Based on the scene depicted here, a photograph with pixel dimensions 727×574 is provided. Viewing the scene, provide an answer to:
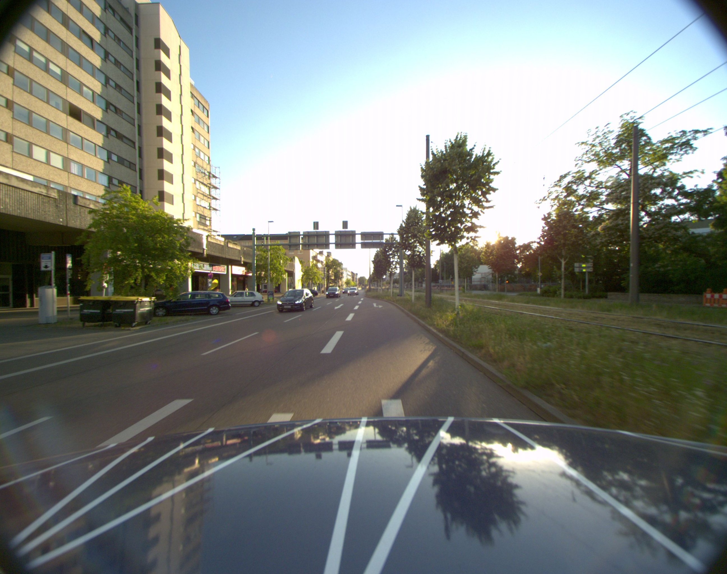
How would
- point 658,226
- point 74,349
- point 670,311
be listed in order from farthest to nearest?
point 658,226 → point 670,311 → point 74,349

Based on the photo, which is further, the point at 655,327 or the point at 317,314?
the point at 317,314

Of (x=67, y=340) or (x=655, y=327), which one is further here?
(x=67, y=340)

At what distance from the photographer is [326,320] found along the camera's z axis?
12.8m

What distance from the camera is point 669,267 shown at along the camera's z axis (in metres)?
23.7

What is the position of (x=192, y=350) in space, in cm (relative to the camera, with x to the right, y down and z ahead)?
(-490, 173, 727)

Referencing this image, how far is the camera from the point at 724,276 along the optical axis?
758 inches

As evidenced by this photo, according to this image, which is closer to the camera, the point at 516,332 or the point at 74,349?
the point at 516,332

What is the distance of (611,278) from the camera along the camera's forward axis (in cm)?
4493

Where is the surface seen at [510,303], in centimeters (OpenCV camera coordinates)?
(1100, 107, 1933)

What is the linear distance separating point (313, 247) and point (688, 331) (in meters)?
24.6

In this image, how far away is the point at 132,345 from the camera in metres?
8.35

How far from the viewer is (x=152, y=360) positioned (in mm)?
6349

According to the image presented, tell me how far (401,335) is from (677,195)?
26322 millimetres

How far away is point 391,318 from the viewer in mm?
13014

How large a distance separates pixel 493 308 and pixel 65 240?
92.5 ft

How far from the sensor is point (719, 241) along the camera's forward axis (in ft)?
63.3

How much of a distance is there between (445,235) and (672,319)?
31.7 feet

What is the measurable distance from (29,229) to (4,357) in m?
14.8

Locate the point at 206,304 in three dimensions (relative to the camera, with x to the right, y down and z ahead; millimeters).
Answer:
(-10018, 907, 16122)

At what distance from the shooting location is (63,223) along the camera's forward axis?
43.8ft

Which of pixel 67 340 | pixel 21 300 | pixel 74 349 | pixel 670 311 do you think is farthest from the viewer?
pixel 21 300

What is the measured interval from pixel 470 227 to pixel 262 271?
24503 mm
